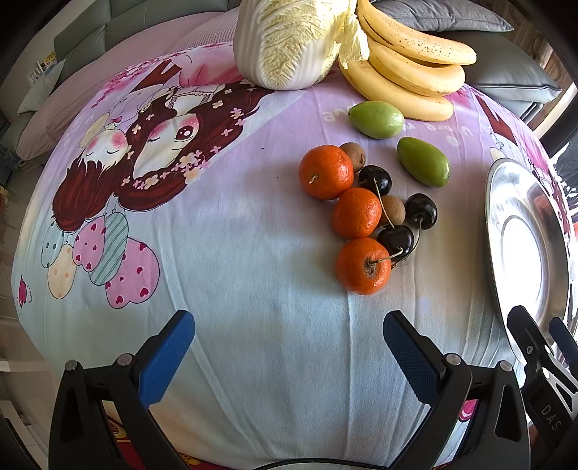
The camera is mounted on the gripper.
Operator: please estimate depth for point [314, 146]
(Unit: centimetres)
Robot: 17.9 centimetres
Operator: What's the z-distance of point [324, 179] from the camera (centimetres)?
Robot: 14.2 centimetres
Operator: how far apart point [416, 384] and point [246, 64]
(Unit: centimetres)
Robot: 27.9 centimetres
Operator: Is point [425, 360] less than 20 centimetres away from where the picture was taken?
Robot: Yep
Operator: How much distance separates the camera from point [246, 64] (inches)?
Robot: 6.5 inches
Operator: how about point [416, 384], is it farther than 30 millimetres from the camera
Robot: Yep
